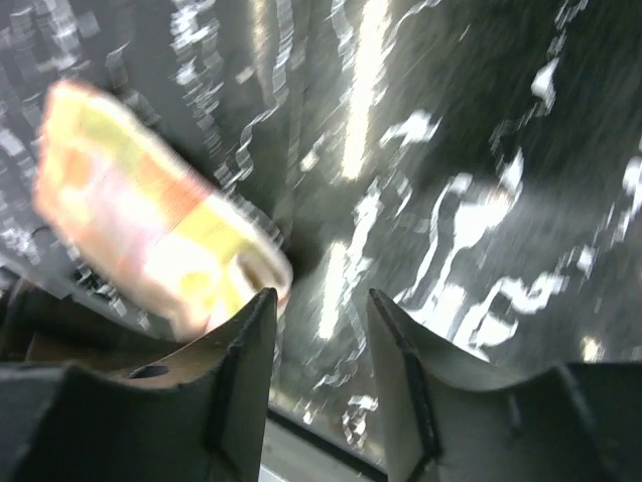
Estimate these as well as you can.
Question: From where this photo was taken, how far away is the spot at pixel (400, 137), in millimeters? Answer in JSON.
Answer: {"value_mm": 165}

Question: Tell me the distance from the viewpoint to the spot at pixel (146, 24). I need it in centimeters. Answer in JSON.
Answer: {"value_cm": 19.6}

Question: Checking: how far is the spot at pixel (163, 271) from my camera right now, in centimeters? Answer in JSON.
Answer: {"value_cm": 26.9}

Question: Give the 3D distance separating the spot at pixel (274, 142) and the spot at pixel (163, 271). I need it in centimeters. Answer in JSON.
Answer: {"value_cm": 13.0}

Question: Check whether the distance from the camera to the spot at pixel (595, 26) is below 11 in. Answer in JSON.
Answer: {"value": true}

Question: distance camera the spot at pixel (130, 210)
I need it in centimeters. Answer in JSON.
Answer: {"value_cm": 26.2}

